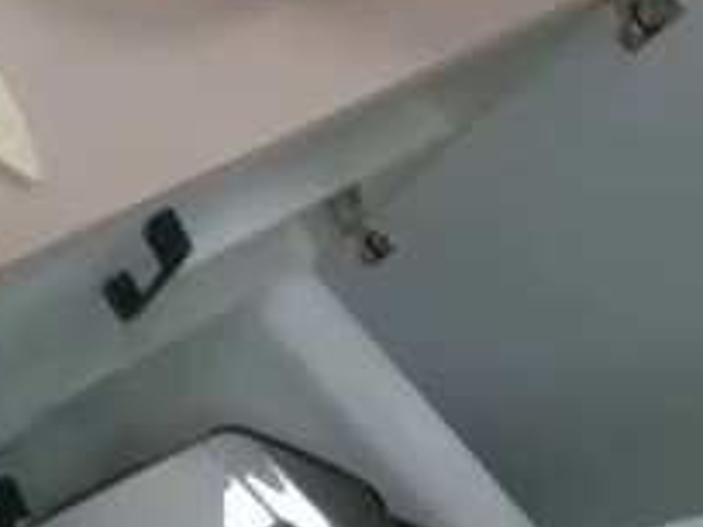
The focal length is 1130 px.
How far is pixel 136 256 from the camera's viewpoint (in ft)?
1.726

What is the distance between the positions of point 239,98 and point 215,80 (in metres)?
0.012

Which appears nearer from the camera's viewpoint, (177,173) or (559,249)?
(177,173)

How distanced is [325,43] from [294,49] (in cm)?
1.5

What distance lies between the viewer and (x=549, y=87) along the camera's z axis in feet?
2.864

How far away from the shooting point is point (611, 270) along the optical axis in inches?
37.03

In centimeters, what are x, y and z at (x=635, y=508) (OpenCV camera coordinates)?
(26.2, 22.5, 109.8)

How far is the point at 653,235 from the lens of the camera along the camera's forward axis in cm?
89.3

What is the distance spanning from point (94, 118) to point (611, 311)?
0.649m

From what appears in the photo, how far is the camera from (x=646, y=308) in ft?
3.084

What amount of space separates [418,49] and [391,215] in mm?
601

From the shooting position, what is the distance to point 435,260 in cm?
108.1

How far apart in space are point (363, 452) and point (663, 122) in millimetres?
578

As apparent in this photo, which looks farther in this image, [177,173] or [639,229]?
[639,229]

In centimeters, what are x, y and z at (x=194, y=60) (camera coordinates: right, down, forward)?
(-6.2, -8.0, 43.4)

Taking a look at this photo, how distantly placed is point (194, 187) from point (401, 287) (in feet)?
2.388

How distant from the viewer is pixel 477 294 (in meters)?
1.070

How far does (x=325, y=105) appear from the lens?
452 millimetres

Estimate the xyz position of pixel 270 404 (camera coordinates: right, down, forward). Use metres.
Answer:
(-0.090, 0.150, 1.233)

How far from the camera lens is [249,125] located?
43.3cm
